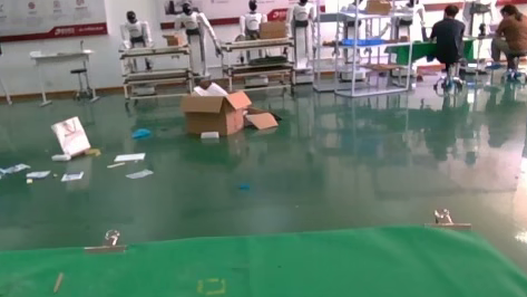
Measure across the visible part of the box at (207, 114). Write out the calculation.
Real size ≈ 60.2 cm
Edges: (186, 116), (243, 113)
Size in pixels = √((243 − 186)² + (116 − 113)²) = 57 px
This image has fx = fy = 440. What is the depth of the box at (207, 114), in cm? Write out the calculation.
Depth = focal length × real size ÷ size in pixels = 440 × 60.2 ÷ 57 = 464.7 cm
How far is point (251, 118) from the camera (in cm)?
476.4
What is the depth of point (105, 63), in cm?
660.9
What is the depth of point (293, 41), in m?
6.490
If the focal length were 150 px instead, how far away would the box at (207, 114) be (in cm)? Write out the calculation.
Depth = focal length × real size ÷ size in pixels = 150 × 60.2 ÷ 57 = 158.4 cm
